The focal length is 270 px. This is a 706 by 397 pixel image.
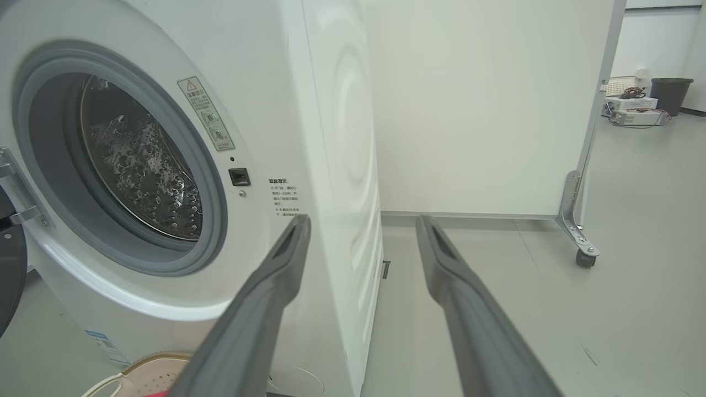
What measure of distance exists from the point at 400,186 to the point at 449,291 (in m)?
0.903

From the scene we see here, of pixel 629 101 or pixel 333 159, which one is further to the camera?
pixel 629 101

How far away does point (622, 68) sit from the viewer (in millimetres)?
2450

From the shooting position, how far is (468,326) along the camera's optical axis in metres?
0.067

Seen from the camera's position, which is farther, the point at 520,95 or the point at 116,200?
the point at 520,95

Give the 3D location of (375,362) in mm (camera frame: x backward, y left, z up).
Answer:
(-603, -57, -326)

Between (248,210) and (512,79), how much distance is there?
0.808 metres

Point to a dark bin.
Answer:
(669,94)

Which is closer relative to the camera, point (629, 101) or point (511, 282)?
point (511, 282)

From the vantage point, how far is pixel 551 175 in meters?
0.838

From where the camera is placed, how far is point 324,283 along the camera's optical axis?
355mm

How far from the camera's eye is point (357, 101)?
49.5cm

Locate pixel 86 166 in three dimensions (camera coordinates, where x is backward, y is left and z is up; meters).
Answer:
(-0.465, 0.468, 0.092)

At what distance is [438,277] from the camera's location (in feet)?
0.291

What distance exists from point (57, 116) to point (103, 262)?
0.242m

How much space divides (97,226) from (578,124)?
3.877 ft

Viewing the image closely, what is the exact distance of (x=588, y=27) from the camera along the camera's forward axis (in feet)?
2.144

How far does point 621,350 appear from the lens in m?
0.550
